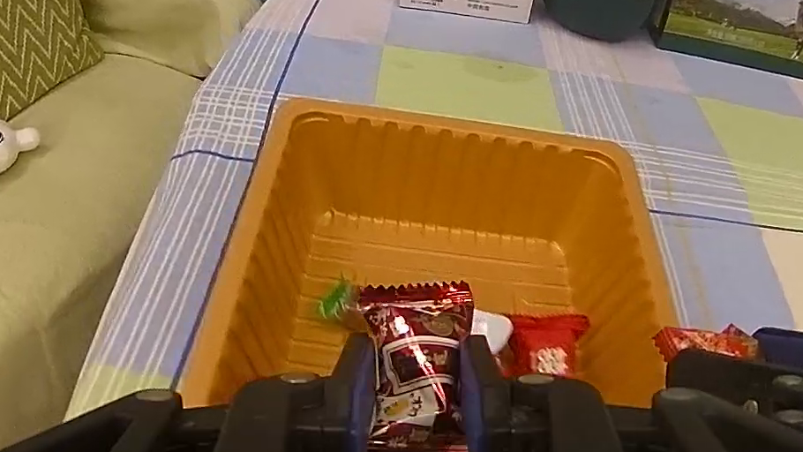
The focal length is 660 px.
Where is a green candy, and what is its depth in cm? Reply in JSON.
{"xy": [337, 297], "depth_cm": 34.4}
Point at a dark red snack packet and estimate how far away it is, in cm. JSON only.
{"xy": [416, 355], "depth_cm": 15.3}
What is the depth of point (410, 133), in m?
0.386
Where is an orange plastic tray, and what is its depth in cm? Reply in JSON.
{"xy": [465, 169], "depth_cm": 39.6}
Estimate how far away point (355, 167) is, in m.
0.396
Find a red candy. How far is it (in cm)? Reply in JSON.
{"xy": [549, 346], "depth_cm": 31.7}
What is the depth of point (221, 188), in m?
0.417
